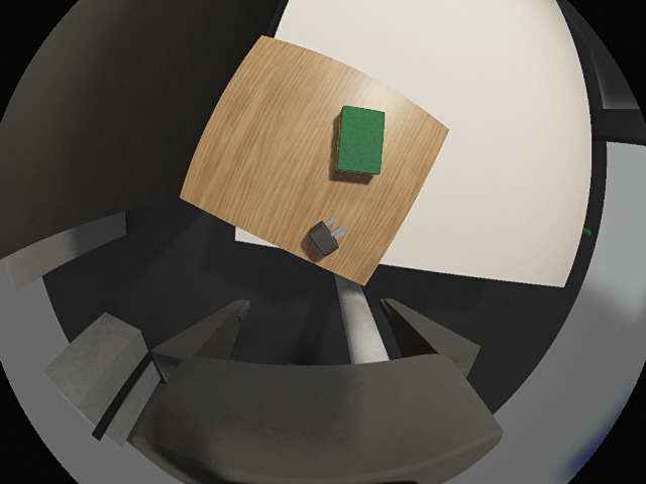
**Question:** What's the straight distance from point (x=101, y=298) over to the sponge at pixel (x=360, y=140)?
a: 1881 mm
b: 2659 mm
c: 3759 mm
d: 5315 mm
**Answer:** b: 2659 mm

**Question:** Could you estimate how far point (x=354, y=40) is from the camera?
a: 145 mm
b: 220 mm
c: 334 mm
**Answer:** b: 220 mm

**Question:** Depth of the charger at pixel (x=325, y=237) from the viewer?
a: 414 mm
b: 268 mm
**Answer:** b: 268 mm

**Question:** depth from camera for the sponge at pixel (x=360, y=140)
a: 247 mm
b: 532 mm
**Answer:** a: 247 mm

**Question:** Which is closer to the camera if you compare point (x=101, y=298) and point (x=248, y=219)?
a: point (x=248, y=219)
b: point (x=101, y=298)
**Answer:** a: point (x=248, y=219)

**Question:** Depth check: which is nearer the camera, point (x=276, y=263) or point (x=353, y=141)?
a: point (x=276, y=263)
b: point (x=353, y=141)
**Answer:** b: point (x=353, y=141)

